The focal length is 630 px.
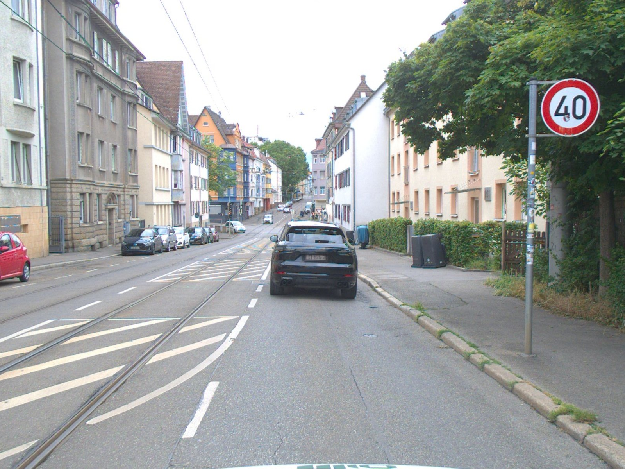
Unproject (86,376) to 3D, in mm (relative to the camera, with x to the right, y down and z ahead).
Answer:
(-2389, 1432, 6685)

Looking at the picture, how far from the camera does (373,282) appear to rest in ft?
53.5

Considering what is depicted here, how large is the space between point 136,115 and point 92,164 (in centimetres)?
1200

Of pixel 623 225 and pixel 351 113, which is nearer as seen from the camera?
pixel 623 225

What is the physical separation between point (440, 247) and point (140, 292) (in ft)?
32.4

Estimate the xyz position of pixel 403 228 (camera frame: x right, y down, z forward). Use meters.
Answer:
(4.16, -0.24, 28.77)

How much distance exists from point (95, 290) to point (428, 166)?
79.5 ft

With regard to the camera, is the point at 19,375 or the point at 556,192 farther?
the point at 556,192

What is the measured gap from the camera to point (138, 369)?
22.6 feet

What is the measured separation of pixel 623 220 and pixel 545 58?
15.5 feet

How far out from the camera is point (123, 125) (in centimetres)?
4521

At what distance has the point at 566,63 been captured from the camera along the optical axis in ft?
23.3

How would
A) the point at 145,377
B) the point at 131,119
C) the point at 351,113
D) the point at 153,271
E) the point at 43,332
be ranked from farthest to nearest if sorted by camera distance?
the point at 351,113, the point at 131,119, the point at 153,271, the point at 43,332, the point at 145,377

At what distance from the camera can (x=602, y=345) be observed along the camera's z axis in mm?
7424

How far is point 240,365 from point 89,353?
2074mm

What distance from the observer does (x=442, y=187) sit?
3351cm

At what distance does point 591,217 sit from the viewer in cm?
1045

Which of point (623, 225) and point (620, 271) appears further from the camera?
point (623, 225)

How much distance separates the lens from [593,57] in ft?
23.1

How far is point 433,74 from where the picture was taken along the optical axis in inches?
387

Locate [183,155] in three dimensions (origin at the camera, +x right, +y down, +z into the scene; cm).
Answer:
(-1413, -827, 6911)

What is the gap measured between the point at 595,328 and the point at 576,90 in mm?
3367

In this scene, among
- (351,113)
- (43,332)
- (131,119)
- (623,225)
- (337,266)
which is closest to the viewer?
(43,332)
